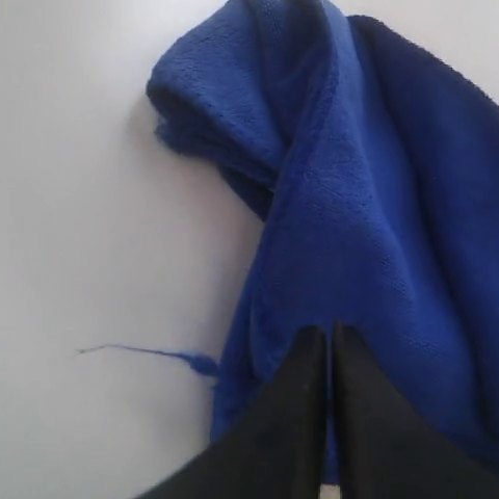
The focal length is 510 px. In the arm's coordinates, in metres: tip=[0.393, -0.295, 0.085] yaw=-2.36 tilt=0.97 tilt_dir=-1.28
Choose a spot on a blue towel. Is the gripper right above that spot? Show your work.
Blue towel: pixel (425, 226)
Spot straight below the gripper: (228, 390)
Offset right in the image ≈ 0.076 m
Offset up in the image ≈ 0.072 m
Image right, in the arm's axes = (cos(yaw), sin(yaw)) = (cos(-2.36), sin(-2.36)) = (-0.710, -0.704)
Image up, in the arm's axes = (-sin(yaw), cos(yaw)) = (0.704, -0.710)
Move = offset right * image right + offset up * image up = 0.076 * (-0.710, -0.704) + 0.072 * (0.704, -0.710) = (-0.003, -0.105) m
Target = tip + move = (0.393, -0.295) + (-0.003, -0.105) = (0.390, -0.400) m
Length of the move = sqrt((-0.003)^2 + (-0.105)^2) = 0.105 m
Lined up (within 0.02 m)? 0.105 >= 0.02, so no
